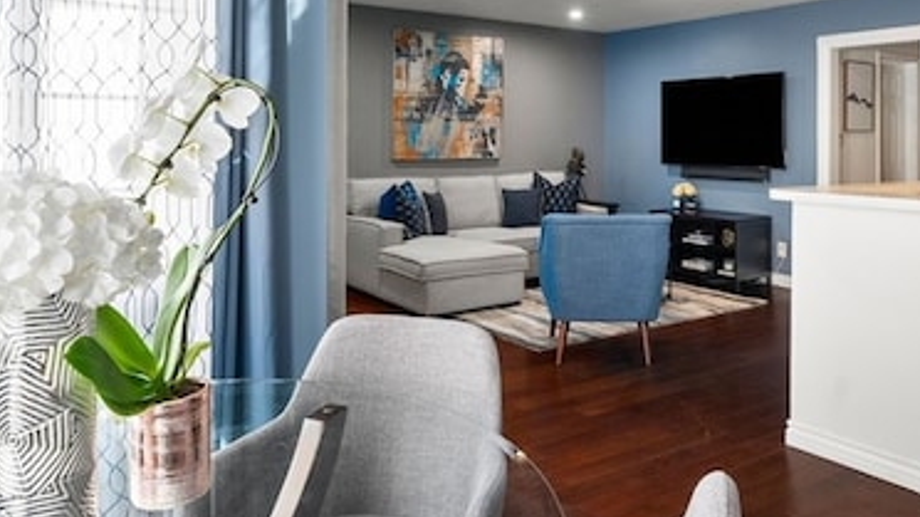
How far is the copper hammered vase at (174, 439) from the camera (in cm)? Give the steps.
Opposite edges: (168, 399), (170, 511)
Real span ≈ 18.1 cm
Apparent span = √((170 - 168)² + (511 - 399)²) = 112 px
Focal length ≈ 760 px
Distance from the camera = focal length · real span / apparent span = 760 · 18.1 / 112 = 122.8 cm
